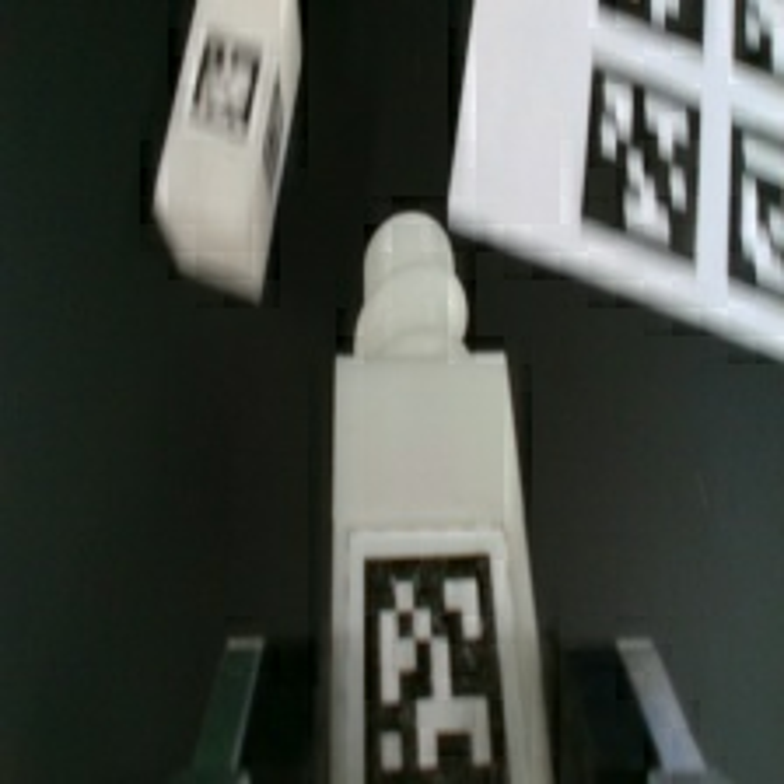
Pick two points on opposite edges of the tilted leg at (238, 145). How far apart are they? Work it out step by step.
Physical size: about 4.1 cm
Endpoints: (166, 133), (283, 153)
Size in pixels = sqrt((283 - 166)^2 + (153 - 133)^2) = 119 px
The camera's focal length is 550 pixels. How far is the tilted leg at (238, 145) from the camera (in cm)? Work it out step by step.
Depth = focal length * physical size / size in pixels = 550 * 4.1 / 119 = 18.9 cm
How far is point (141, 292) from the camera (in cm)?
20.6
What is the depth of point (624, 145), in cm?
23.3
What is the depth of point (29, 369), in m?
0.199
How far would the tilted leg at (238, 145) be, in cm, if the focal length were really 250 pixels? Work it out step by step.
Depth = focal length * physical size / size in pixels = 250 * 4.1 / 119 = 8.6 cm
